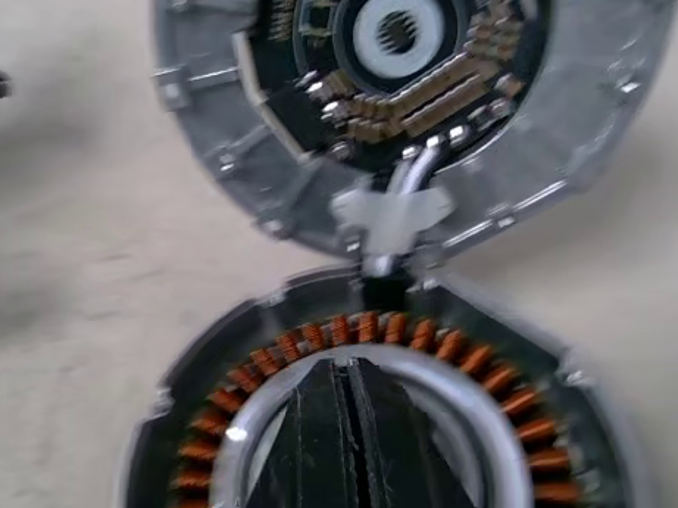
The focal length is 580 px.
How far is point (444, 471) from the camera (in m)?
0.071
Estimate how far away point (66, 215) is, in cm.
19.3
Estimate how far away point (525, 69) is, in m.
0.105
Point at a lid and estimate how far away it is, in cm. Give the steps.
Position in the image: (322, 65)
Endpoints: (163, 100), (640, 100)
Size in the image = 640 - 163 = 477 px
Real size ≈ 8.6 cm
Depth = focal length × real size / size in the image = 580 × 8.6 / 477 = 10.5 cm
